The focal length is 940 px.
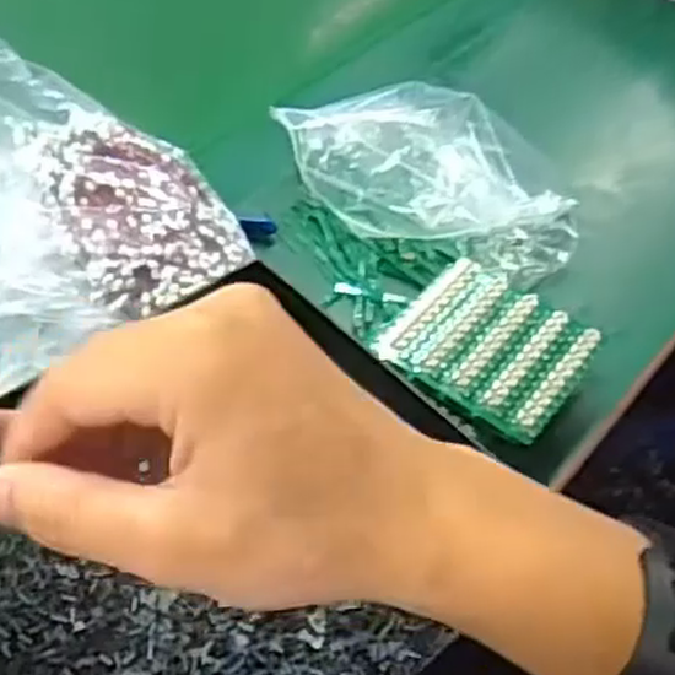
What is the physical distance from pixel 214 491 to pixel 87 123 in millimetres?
310

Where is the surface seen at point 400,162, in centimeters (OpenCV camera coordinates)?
(3.9, -10.7, 58.0)

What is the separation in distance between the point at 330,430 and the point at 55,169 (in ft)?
0.857

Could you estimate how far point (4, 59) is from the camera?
0.420m

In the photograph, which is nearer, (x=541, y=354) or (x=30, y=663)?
(x=30, y=663)

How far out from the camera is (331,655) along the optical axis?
1.130ft

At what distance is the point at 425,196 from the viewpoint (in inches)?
22.23

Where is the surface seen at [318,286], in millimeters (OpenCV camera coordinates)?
(-11, -29, 534)

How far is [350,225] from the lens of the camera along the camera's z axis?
0.548 meters

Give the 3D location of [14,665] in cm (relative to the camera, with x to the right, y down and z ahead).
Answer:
(-11.9, 12.0, 33.7)

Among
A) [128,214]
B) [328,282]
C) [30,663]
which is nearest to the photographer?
[30,663]

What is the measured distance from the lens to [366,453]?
0.756 feet

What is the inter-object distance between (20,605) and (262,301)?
0.618 feet

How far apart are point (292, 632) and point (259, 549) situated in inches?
5.56

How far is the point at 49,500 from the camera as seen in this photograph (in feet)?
0.756

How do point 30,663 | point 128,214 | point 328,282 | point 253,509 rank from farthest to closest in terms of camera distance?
point 328,282 > point 128,214 > point 30,663 > point 253,509

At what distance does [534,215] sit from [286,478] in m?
0.364

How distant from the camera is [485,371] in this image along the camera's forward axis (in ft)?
1.482

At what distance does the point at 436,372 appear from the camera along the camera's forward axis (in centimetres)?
45.4

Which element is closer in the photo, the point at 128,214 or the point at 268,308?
the point at 268,308

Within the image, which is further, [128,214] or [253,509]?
[128,214]

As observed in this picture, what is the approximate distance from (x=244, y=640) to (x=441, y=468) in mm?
145

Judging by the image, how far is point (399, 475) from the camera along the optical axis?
231 millimetres
